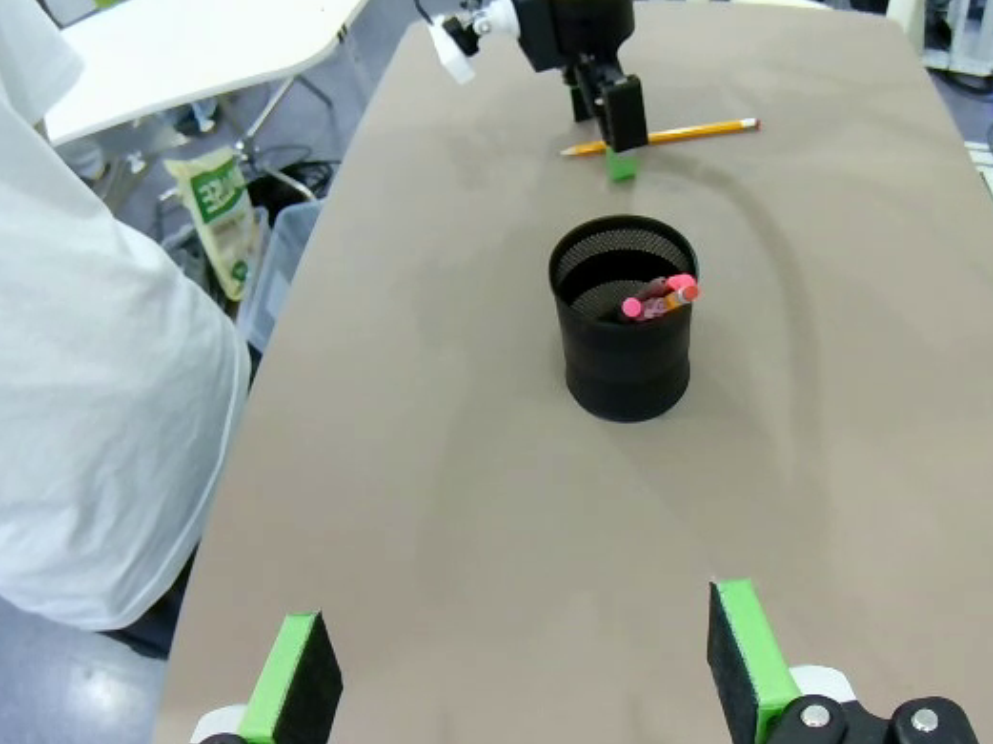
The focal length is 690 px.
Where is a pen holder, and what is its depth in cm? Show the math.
Position in the image: (628, 369)
Opposite edges: (623, 216), (623, 420)
Size in pixels = 420 - 216 = 204 px
True size ≈ 12.5 cm
Depth = focal length · true size / size in pixels = 690 · 12.5 / 204 = 42.3 cm
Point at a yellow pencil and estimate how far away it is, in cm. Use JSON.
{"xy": [669, 136], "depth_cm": 56.3}
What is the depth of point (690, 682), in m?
0.35
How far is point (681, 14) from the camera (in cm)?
68.3
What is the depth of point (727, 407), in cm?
42.6
